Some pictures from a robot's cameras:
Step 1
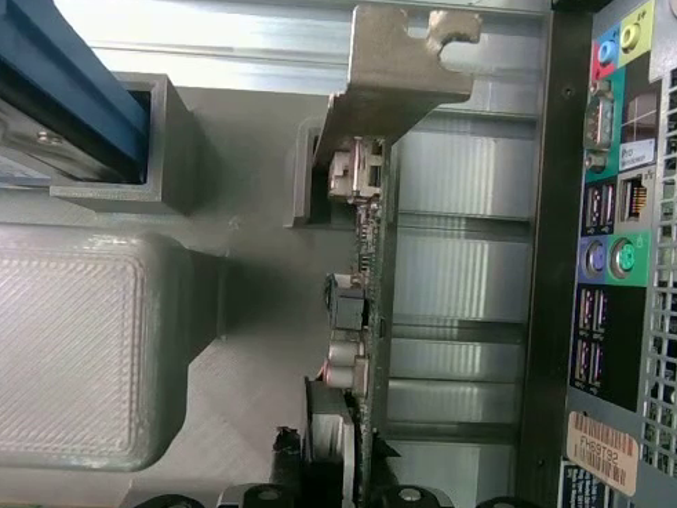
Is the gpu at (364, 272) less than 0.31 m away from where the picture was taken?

Yes.

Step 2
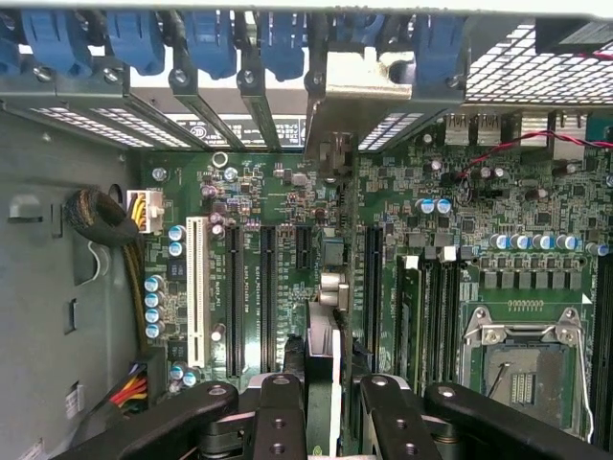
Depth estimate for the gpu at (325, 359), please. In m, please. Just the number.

0.12

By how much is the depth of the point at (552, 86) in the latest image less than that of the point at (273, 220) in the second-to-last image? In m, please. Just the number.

0.04

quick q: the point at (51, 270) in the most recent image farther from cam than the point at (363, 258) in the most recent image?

No.

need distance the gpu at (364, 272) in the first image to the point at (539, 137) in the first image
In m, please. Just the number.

0.10

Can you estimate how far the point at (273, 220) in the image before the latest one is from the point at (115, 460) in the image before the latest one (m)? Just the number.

0.15

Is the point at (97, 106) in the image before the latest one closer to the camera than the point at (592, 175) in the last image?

Yes.

